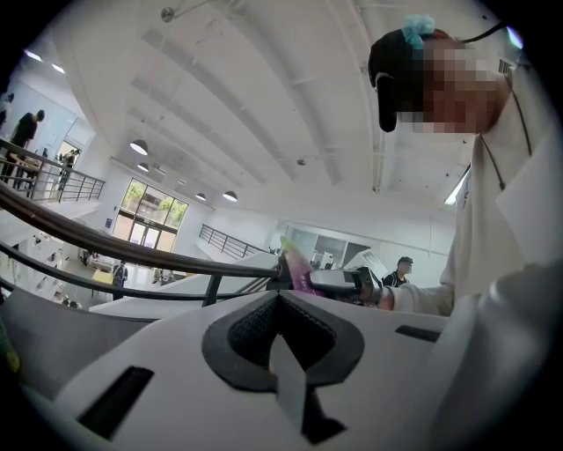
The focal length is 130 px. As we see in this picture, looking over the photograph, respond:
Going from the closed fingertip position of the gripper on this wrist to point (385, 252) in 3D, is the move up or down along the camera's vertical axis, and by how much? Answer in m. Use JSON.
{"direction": "down", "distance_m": 0.614}

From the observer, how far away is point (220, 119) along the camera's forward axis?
2.723m

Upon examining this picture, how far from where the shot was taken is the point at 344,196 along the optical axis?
3.438 m

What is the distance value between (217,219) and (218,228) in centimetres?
53.9

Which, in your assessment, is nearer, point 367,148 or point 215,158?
point 367,148

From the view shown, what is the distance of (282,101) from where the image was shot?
1.972m

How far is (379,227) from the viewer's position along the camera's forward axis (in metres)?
2.715

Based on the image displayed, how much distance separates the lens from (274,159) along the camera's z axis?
359.9cm

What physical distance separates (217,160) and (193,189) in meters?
2.589

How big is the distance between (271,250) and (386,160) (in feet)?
14.349

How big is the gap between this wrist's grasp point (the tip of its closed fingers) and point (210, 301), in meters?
0.866

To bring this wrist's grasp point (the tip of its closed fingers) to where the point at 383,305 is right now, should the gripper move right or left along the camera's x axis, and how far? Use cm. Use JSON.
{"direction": "right", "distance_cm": 18.4}

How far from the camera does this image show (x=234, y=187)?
596.7 cm

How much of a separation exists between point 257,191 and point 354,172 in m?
3.741

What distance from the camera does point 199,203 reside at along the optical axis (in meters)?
6.425

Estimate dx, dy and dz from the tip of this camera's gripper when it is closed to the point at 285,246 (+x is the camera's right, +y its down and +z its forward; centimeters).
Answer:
(0.2, -1.4, 11.9)

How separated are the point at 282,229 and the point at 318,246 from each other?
5.048ft

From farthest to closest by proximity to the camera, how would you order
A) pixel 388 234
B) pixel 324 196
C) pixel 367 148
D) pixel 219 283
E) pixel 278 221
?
pixel 278 221 → pixel 324 196 → pixel 388 234 → pixel 367 148 → pixel 219 283

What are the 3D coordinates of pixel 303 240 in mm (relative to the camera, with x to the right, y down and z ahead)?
(985, 705, 5271)

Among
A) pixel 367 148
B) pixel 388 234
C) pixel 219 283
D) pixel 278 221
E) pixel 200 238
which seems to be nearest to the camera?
pixel 219 283

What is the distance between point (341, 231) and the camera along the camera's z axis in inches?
126.25

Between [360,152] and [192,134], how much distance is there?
15.264ft

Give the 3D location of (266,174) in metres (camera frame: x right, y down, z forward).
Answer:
(-0.457, -1.772, 4.632)

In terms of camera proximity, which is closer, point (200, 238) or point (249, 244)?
point (249, 244)

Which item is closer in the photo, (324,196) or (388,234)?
(388,234)

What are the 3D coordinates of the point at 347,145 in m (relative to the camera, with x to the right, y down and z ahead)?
(1.424, -1.644, 2.385)

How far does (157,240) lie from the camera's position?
17.141ft
